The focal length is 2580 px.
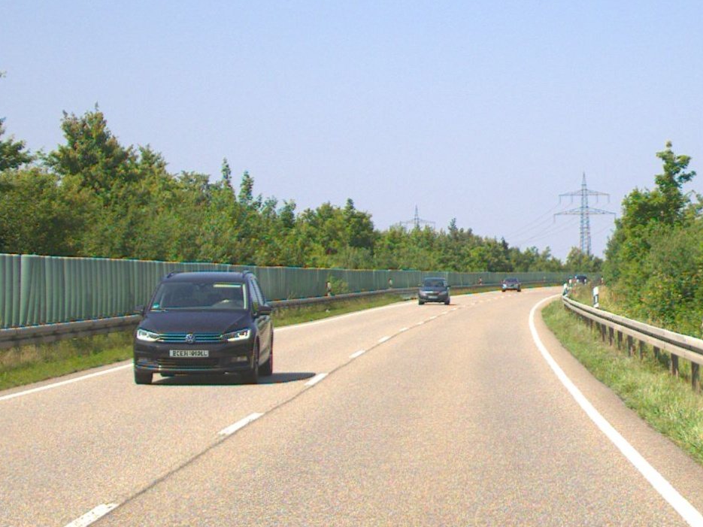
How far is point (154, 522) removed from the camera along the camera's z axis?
1584cm

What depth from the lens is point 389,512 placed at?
16.7 m

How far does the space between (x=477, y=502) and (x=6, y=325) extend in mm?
24653

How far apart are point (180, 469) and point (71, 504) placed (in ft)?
10.8

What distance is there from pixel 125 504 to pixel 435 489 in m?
2.56

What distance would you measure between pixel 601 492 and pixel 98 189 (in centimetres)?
5521

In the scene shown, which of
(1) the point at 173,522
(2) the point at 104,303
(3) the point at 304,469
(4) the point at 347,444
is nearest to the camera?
(1) the point at 173,522

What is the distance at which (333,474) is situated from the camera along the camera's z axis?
64.7 ft

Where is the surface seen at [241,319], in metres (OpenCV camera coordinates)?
(-1.67, 0.84, 39.19)

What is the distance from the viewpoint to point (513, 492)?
18.1m

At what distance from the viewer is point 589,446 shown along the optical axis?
2319 centimetres

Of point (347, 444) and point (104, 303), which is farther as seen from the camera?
point (104, 303)

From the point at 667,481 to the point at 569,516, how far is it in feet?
9.14

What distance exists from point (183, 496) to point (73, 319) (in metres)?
29.7

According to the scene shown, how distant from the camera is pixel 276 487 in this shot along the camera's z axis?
737 inches

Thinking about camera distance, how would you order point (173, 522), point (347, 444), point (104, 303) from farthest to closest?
point (104, 303)
point (347, 444)
point (173, 522)

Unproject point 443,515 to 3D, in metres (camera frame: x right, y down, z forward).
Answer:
(0.59, 1.60, 16.43)

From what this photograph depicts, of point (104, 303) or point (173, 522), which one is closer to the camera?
point (173, 522)

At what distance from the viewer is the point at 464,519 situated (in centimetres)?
1603

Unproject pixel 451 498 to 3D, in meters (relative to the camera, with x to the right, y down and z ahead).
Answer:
(0.69, 1.61, 17.75)

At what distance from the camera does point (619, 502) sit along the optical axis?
17387 mm

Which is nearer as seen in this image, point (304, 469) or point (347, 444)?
point (304, 469)

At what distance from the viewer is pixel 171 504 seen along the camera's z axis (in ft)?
56.4
